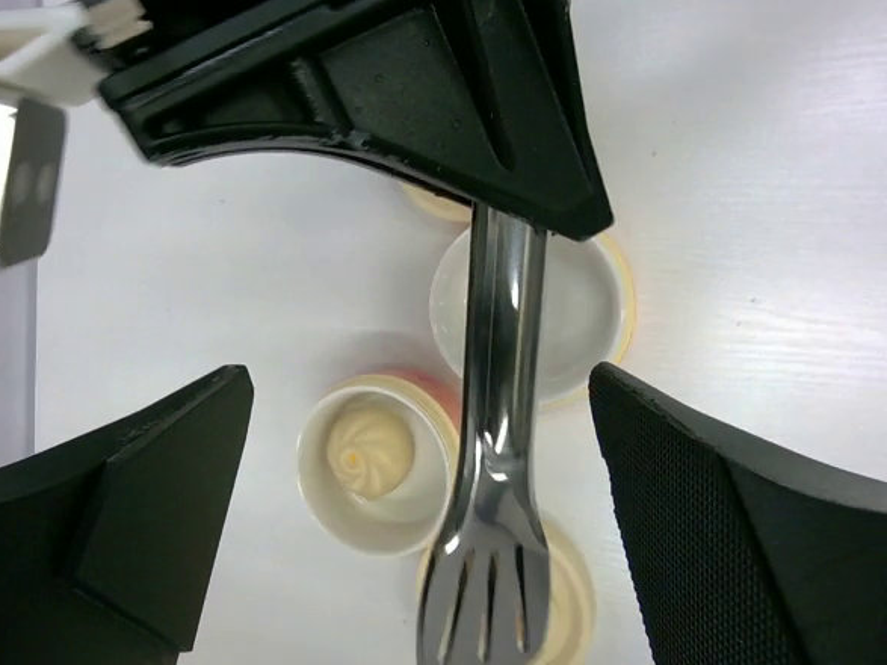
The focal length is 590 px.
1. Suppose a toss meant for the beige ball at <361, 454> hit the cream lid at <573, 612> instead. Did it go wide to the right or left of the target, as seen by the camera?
right
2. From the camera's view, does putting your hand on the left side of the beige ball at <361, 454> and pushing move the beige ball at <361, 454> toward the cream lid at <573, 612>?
yes
